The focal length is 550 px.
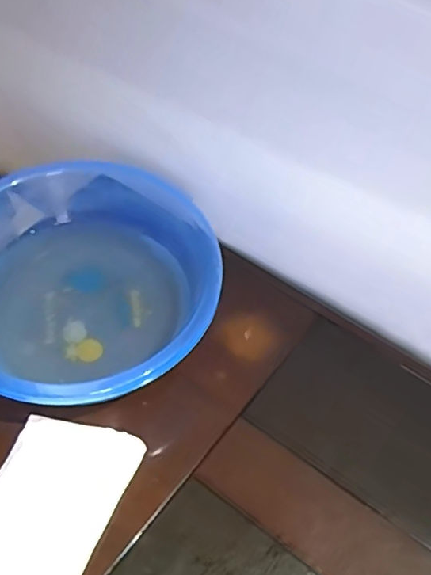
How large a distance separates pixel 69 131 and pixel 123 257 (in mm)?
850

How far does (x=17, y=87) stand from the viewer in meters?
1.275

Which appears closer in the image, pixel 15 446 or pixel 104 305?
pixel 15 446

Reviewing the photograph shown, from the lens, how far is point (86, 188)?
68.2cm

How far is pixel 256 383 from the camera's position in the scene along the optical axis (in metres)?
0.650

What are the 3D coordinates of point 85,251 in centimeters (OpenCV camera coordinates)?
(-17.0, -4.5, 71.6)

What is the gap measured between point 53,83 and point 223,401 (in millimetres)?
953

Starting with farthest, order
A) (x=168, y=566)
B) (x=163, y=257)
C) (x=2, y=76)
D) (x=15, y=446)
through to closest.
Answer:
(x=2, y=76) → (x=163, y=257) → (x=15, y=446) → (x=168, y=566)

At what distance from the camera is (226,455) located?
0.596m

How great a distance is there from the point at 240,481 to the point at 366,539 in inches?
5.41

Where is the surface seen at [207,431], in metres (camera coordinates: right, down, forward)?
(-0.009, 0.162, 0.608)

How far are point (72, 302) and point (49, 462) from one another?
206mm

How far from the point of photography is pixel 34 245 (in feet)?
2.326

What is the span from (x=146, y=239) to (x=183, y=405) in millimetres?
205

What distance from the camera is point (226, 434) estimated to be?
0.610 m

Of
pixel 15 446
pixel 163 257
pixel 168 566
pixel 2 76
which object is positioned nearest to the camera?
pixel 168 566

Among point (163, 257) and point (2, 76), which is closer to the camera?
point (163, 257)

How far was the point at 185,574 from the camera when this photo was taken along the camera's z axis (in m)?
0.512

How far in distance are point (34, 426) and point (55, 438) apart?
29 mm

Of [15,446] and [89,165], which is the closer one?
[15,446]

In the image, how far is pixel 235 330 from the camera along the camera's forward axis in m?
0.694

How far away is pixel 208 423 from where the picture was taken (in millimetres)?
613

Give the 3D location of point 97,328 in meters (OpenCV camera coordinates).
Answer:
(-0.144, 0.050, 0.660)
